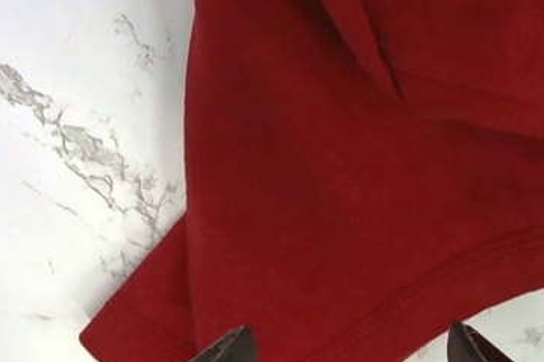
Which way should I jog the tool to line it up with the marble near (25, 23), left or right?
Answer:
left
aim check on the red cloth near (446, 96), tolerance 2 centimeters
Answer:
no
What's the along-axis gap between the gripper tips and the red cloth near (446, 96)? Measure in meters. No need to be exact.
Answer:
0.06 meters
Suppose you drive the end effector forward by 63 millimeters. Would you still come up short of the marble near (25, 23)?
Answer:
yes
